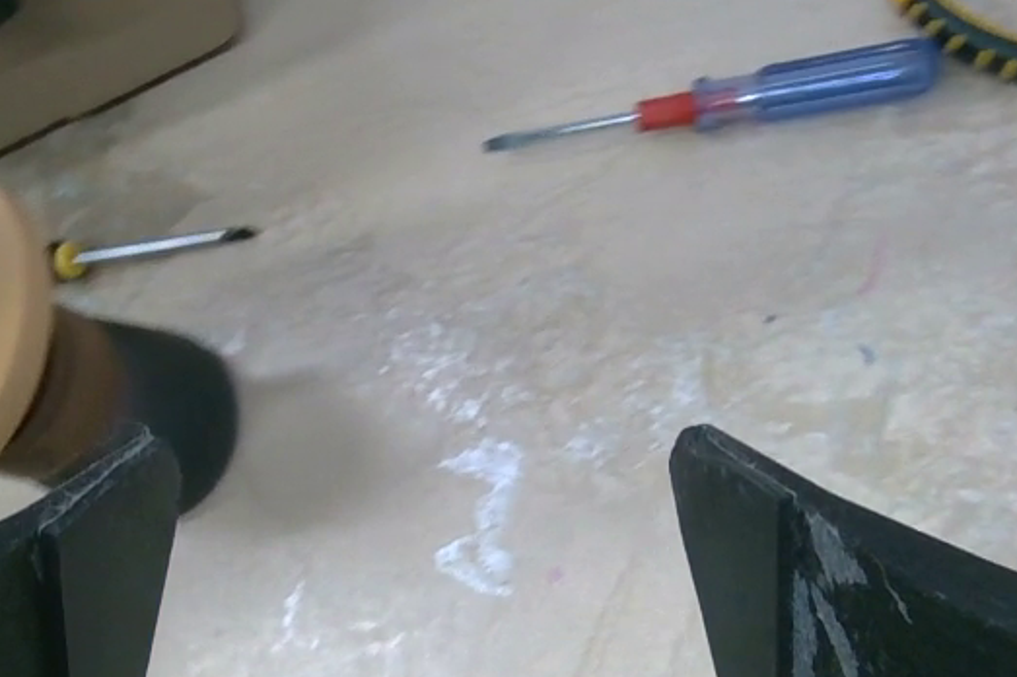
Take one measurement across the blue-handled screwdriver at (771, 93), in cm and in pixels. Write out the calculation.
Physical span ≈ 16.9 cm
Edge pixels: (484, 148), (939, 62)
Span in pixels = √((939 − 484)² + (148 − 62)²) = 463 px
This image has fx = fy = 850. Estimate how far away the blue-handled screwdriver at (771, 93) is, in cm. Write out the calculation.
Depth = focal length × physical span / span in pixels = 850 × 16.9 / 463 = 31.0 cm
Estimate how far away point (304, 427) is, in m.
0.364
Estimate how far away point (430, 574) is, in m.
0.328
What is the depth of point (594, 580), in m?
0.306
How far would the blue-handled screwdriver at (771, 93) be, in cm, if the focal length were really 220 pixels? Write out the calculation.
Depth = focal length × physical span / span in pixels = 220 × 16.9 / 463 = 8.0 cm
